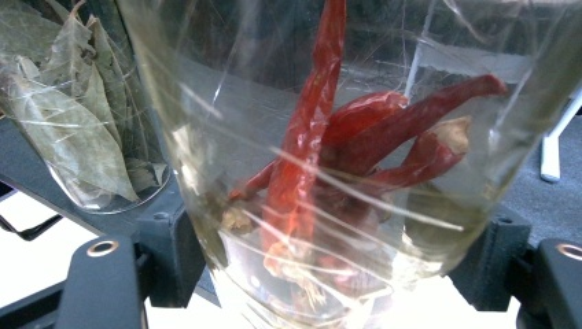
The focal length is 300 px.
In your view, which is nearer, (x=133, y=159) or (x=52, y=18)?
(x=52, y=18)

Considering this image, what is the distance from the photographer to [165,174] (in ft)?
0.672

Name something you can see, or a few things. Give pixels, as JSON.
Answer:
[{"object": "chili jar", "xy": [330, 156]}]

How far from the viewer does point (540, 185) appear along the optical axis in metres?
1.395

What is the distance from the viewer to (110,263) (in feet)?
0.192

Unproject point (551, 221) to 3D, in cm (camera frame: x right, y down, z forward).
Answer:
(109.5, 24.1, 124.4)

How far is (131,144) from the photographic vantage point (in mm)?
171

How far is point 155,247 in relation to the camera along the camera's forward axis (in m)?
0.070

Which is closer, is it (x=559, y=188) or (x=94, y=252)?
(x=94, y=252)

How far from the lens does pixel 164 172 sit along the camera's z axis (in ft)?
0.669

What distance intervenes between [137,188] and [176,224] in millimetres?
135

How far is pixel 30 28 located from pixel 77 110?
0.039m

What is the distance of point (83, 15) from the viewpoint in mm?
138

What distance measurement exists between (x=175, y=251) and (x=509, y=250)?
7.8 centimetres

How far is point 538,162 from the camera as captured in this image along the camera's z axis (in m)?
1.515

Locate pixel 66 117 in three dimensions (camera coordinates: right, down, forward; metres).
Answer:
(-0.113, -0.024, 0.149)

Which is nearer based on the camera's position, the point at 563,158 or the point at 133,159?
the point at 133,159
